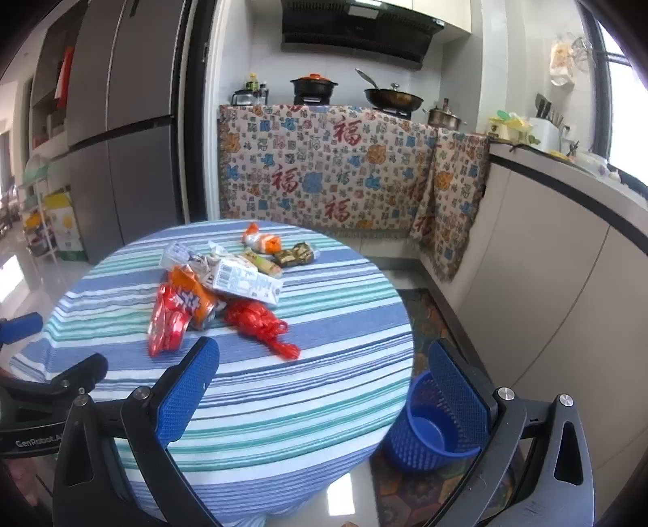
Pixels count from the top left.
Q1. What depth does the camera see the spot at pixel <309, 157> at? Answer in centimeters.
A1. 97.1

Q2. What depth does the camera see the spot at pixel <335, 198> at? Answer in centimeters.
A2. 108.0

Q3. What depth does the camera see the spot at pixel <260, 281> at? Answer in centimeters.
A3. 33.6

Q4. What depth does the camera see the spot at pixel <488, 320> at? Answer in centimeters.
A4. 72.4

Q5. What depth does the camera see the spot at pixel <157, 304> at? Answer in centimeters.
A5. 27.9

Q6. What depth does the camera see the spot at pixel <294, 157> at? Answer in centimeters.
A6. 96.8

